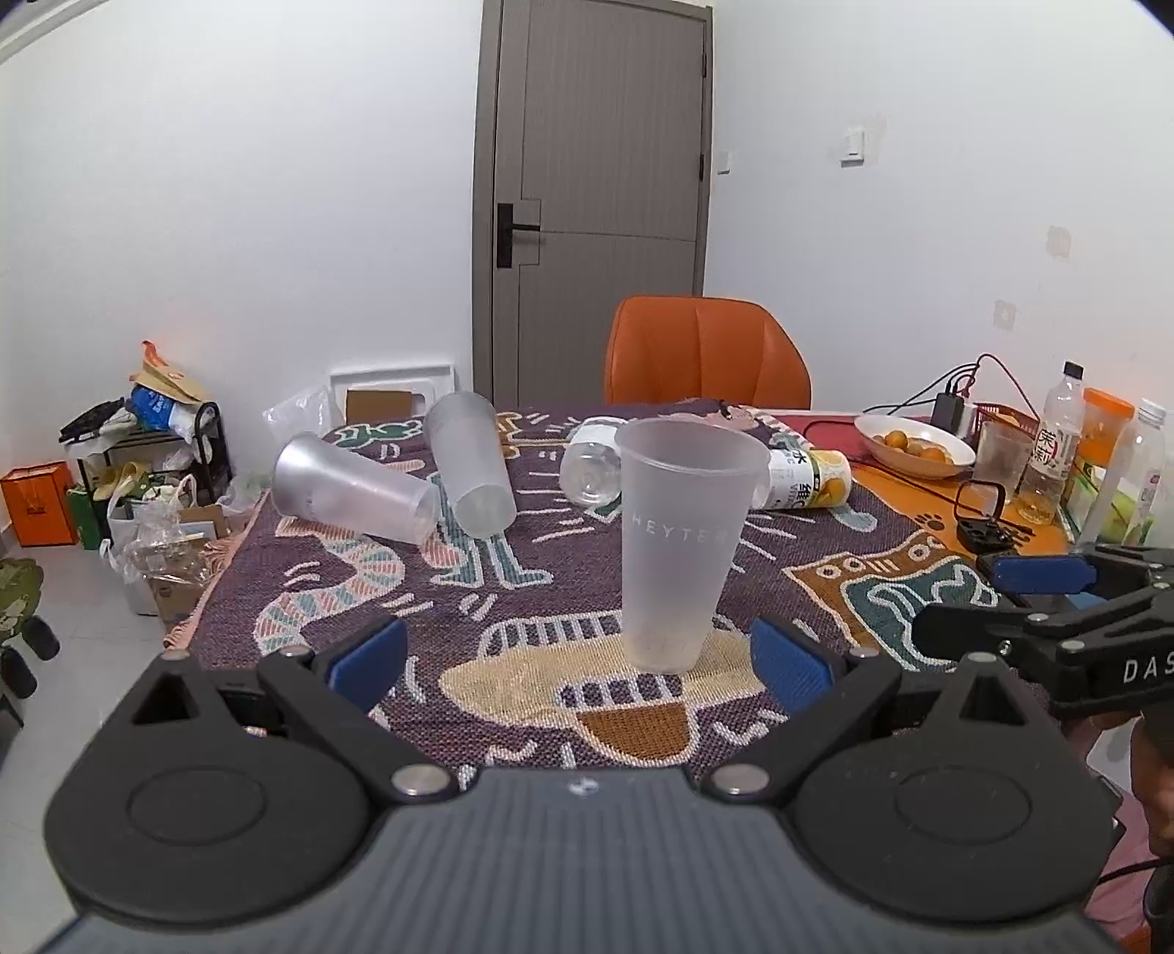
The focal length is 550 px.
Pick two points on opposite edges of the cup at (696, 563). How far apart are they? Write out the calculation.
Actual span ≈ 14.9 cm
Opposite edges: (692, 421), (699, 655)
Span in pixels = √((699 - 692)² + (655 - 421)²) = 234 px
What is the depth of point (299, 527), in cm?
47.3
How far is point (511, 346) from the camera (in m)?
1.927
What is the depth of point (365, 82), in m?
1.369
